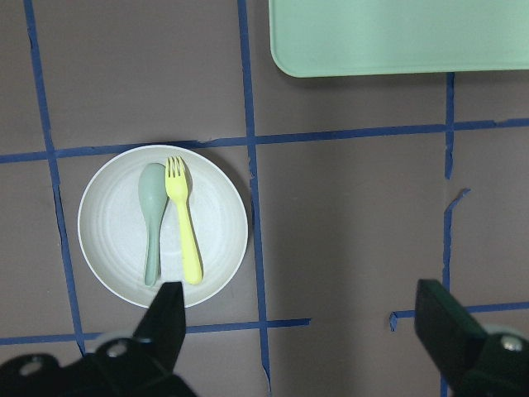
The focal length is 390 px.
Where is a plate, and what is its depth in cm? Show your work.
Pixel: (111, 223)
Edge pixels: (78, 226), (247, 226)
Size in pixels = 247 - 78 = 169 px
Physical size: about 19.6 cm
Distance = focal length * physical size / size in pixels = 390 * 19.6 / 169 = 45.2 cm
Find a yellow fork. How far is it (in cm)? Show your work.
Pixel: (177, 189)
Edge pixels: (172, 156), (192, 283)
Size in pixels = sqrt((192 - 172)^2 + (283 - 156)^2) = 129 px
Physical size: about 15.5 cm
Distance = focal length * physical size / size in pixels = 390 * 15.5 / 129 = 46.9 cm
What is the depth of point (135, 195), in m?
0.467
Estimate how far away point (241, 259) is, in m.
0.457
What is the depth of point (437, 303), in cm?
12.5
